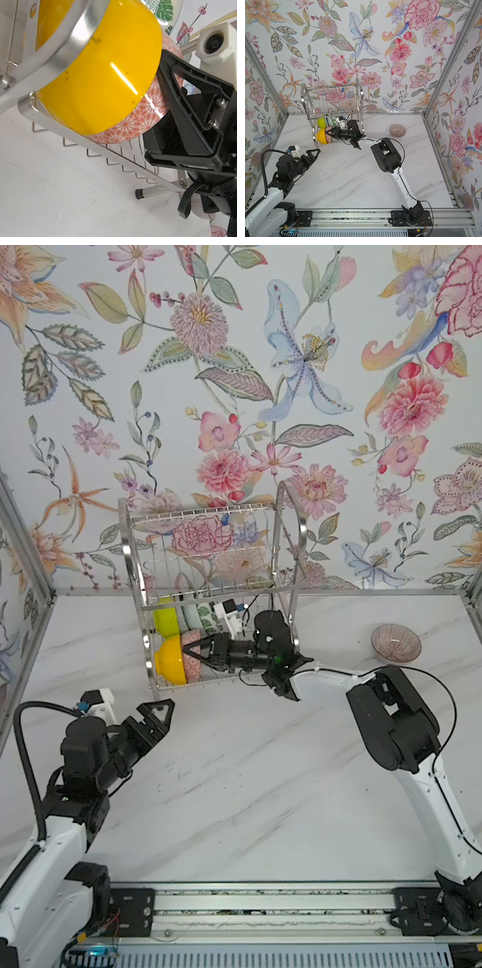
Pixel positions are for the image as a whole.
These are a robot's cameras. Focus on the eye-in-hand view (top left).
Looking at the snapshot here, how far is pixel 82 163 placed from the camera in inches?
12.41

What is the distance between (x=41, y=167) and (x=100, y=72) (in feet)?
0.446

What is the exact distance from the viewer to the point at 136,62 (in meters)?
0.172

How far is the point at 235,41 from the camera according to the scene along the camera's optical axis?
0.873ft

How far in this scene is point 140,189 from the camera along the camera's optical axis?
41.6 cm

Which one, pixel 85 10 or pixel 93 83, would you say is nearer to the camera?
pixel 85 10

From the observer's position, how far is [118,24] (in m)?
0.167

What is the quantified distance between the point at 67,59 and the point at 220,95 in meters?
0.142

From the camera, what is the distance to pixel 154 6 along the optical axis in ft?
0.904

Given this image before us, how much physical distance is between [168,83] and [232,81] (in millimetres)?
99

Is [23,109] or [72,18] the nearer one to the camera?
[72,18]

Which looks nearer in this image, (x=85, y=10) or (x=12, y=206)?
(x=85, y=10)

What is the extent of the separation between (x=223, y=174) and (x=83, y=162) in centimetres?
17.1

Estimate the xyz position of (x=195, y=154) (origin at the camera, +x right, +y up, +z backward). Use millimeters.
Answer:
(62, -28, -207)

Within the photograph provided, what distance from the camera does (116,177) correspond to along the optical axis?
1.241 feet

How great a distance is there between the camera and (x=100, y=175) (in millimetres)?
343

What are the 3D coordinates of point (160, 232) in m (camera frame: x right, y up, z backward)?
(0.079, -0.201, -0.458)

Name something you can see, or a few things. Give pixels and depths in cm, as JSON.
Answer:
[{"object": "orange-yellow bowl", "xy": [100, 68], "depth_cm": 16.4}, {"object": "dish rack", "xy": [91, 10], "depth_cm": 12.8}]
